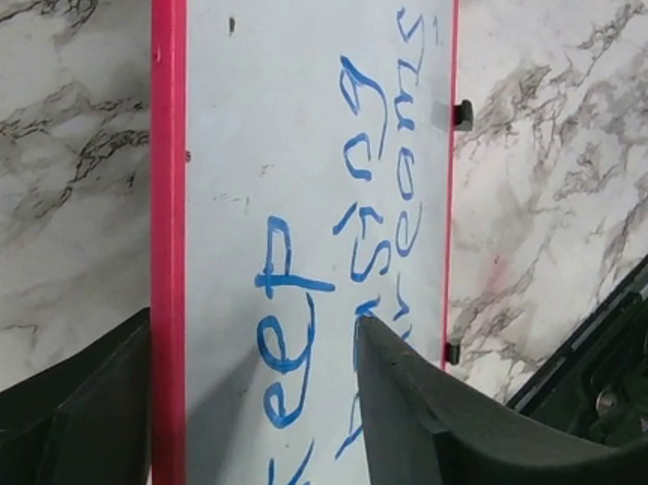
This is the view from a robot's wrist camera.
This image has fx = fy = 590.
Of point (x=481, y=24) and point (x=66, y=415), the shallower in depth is point (x=66, y=415).
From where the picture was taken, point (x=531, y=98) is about 46 cm away.
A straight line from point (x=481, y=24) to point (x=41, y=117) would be 30 cm long.
